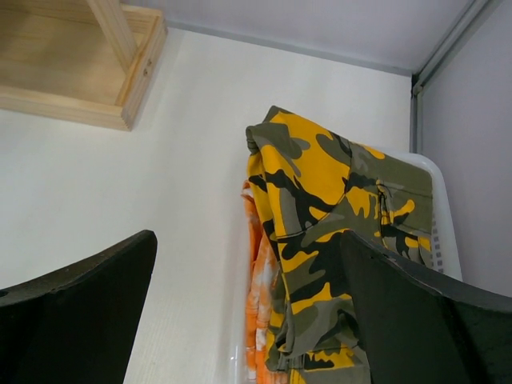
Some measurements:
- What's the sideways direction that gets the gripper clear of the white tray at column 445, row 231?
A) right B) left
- B)
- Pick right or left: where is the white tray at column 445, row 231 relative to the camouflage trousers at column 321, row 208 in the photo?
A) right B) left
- A)
